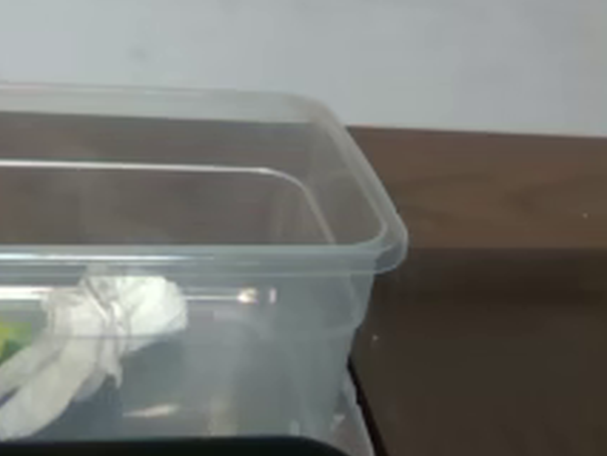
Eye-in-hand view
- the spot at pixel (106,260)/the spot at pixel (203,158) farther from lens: spot at pixel (203,158)
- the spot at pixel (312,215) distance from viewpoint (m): 0.357
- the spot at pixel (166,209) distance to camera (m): 0.388
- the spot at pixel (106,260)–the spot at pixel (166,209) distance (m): 0.128
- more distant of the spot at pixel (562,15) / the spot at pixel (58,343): spot at pixel (562,15)
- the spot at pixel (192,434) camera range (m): 0.310
